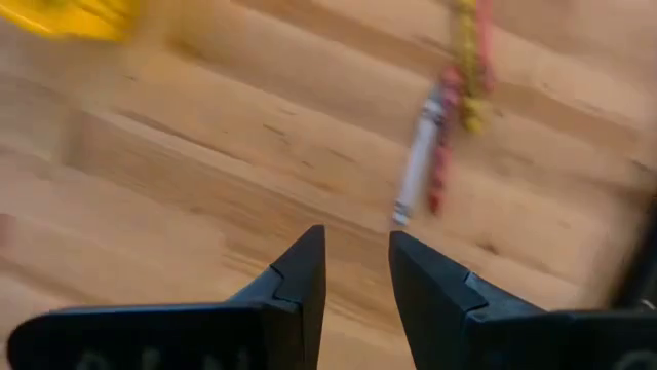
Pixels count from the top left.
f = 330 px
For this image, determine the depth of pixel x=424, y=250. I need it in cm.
8.9 cm.
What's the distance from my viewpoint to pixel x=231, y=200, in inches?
8.6 in.
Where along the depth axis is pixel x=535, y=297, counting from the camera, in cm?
22.8 cm.
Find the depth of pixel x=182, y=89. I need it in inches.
8.3 in.
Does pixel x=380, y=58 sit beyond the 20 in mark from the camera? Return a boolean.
False
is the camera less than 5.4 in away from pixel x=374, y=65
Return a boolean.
False
